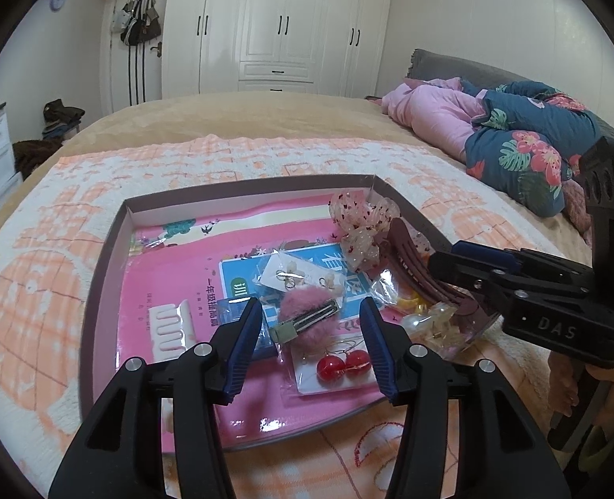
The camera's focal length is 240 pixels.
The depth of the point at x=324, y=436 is 11.2 cm.
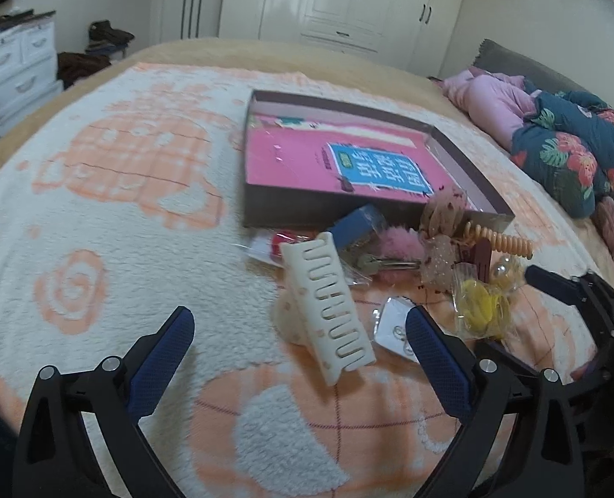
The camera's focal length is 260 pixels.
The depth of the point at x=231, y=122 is 30.0 cm.
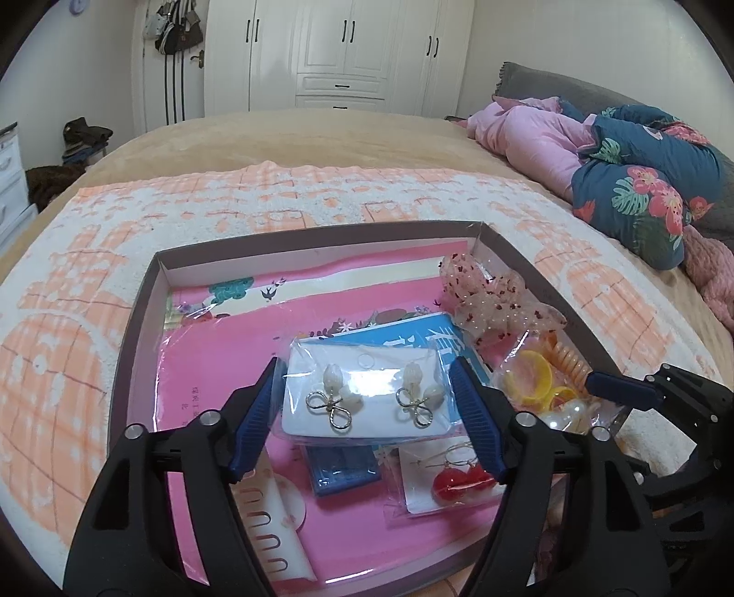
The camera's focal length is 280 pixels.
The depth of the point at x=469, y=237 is 26.8 cm.
